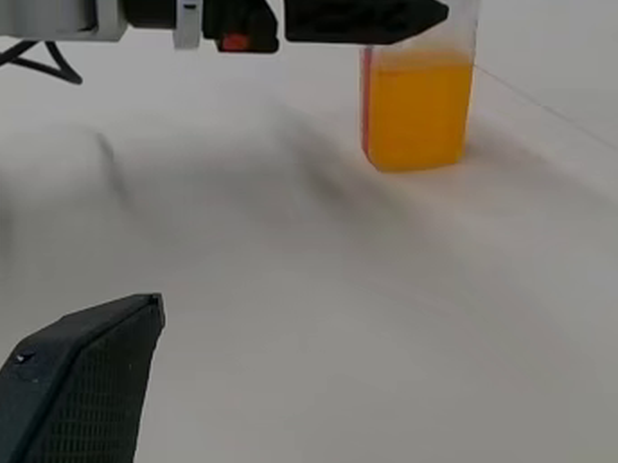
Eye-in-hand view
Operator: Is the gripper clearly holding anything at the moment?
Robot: No, nothing is clearly held.
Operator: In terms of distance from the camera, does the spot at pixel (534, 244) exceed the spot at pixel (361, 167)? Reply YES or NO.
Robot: NO
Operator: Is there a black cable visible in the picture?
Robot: Yes, at the upper left.
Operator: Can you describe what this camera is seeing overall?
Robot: A plain, pale surface fills most of the view, with a clear container of orange liquid standing near the top right. Dark and light parts of a robot arm or gripper reach across the top edge, with a black cable at the left. A black, ridged piece that looks like a gripper finger pokes in at the lower left.
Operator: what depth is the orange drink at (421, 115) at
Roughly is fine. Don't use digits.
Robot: three hundred seventy-seven millimetres
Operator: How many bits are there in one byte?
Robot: Eight.
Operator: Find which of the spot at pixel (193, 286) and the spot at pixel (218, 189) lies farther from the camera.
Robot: the spot at pixel (218, 189)
